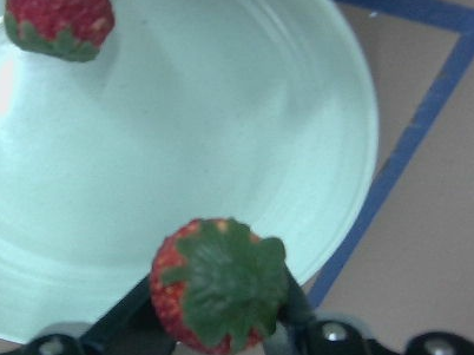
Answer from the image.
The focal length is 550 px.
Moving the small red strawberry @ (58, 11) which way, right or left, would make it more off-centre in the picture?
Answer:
left
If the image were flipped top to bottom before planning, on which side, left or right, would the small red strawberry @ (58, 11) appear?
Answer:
left
